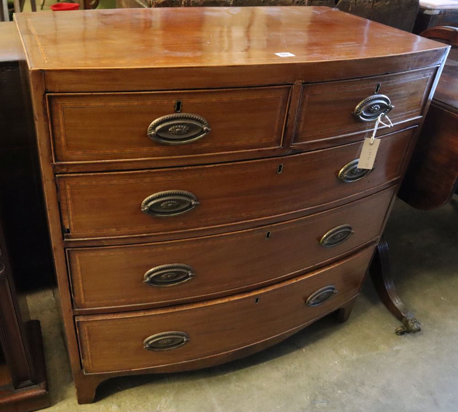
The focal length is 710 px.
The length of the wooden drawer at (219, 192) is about 0.77m.
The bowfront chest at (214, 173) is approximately 0.99m in width.
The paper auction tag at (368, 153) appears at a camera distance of 1.72m.
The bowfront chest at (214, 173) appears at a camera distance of 1.56m.
